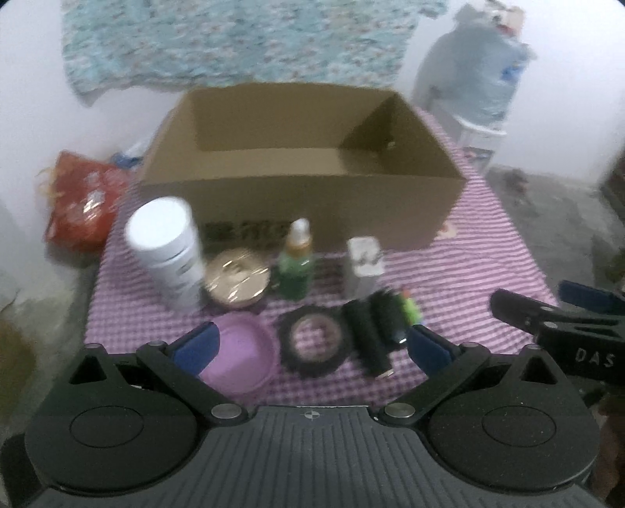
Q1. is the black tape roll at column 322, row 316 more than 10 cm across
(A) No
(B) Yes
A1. A

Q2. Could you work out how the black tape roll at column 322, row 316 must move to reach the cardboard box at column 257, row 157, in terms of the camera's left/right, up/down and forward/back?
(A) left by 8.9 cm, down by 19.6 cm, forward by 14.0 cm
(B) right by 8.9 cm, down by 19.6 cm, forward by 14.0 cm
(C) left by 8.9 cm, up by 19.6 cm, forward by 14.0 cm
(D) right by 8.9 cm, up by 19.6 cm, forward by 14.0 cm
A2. C

